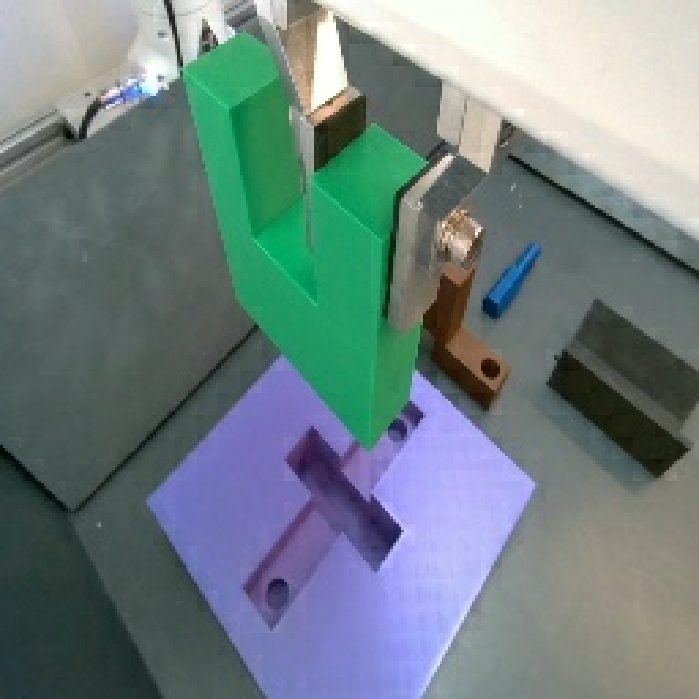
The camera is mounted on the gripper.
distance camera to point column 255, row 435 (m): 0.377
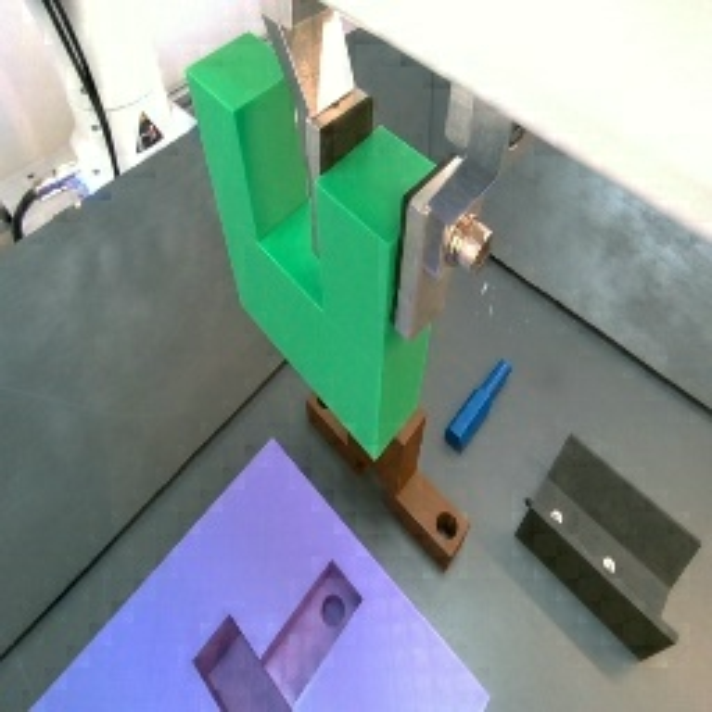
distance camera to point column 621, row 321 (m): 0.503
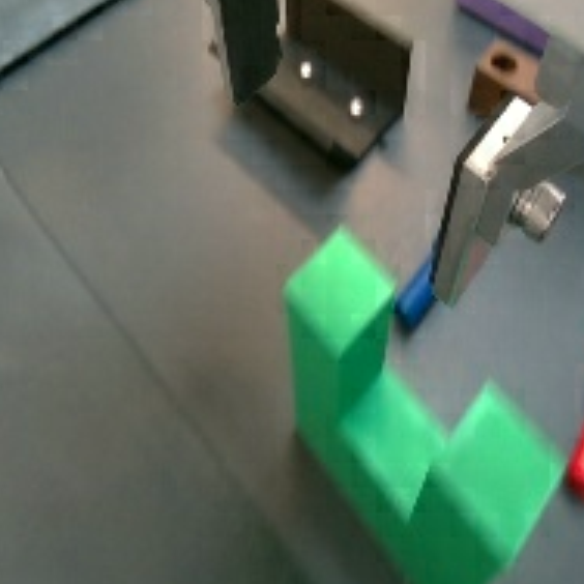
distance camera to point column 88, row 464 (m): 0.210
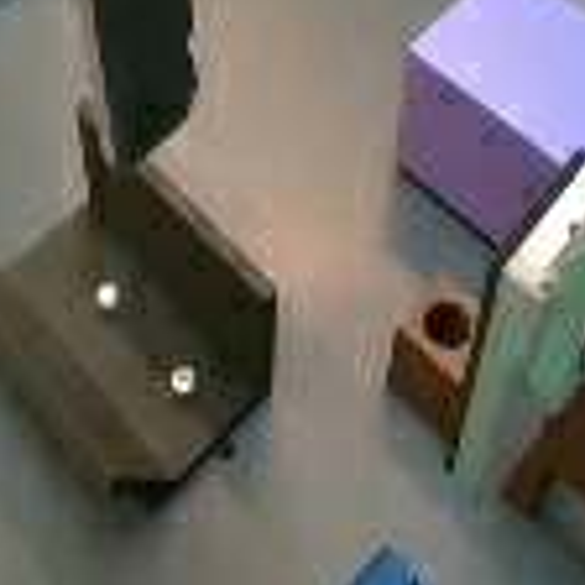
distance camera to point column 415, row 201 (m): 0.415
